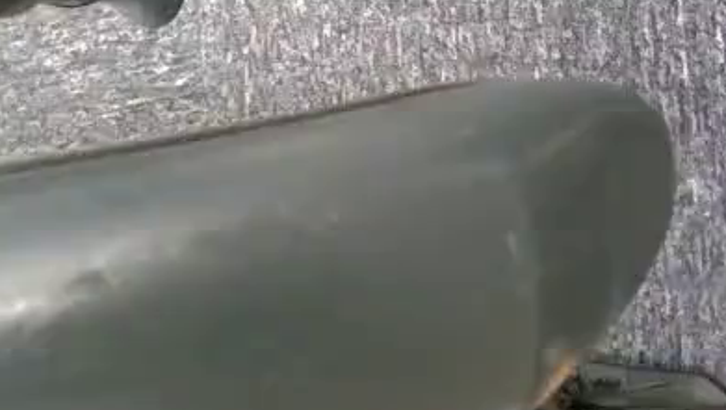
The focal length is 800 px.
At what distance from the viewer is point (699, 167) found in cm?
57.4

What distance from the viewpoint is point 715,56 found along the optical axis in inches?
22.11

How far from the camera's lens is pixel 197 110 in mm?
791

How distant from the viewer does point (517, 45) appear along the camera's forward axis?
2.060ft

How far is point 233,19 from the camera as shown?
0.759 m

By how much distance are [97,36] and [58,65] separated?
0.239 feet

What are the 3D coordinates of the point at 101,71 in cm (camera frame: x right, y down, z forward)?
(-29.2, -14.9, 85.4)

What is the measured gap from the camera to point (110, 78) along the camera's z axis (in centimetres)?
84.8

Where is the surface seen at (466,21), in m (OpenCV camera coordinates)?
(0.081, -0.148, 0.645)

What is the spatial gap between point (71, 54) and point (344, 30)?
1.194ft

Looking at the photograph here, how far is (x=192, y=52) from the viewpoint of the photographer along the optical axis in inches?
31.02

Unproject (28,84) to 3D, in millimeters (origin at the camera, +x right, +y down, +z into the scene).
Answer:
(-404, -146, 919)

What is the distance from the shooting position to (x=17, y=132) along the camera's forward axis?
93.6cm

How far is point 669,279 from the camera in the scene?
0.589m
